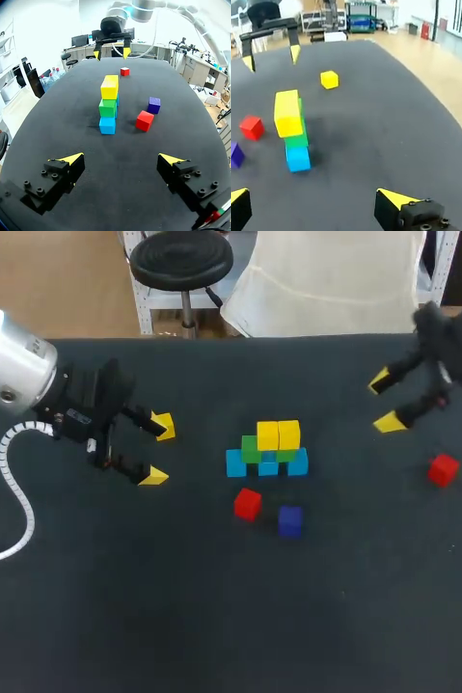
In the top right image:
Which is closest to the camera between the loose yellow cube near 328,79 and point 289,69?
Options: point 289,69 | the loose yellow cube near 328,79
Answer:
the loose yellow cube near 328,79
Along the viewing direction, how far away is point 435,53?
Options: 10742 millimeters | 3147 millimeters | 5815 millimeters
Answer:
3147 millimeters
Depth reading at point 337,83?
Options: 597 millimeters | 423 millimeters
Answer:
423 millimeters
How far away does point 386,65 sit from the point where this was shot?
Options: 518 millimeters | 943 millimeters | 1716 millimeters
Answer:
518 millimeters
Tell which is farther away: point 356,33 or point 394,125.
Options: point 356,33 | point 394,125
Answer:
point 356,33
Please estimate how far point 386,65 lies from point 289,69.
Options: 1133 millimeters | 150 millimeters | 578 millimeters | 295 millimeters
Answer:
295 millimeters
the depth at point 253,193?
Options: 197 millimeters | 332 millimeters
Answer:
197 millimeters
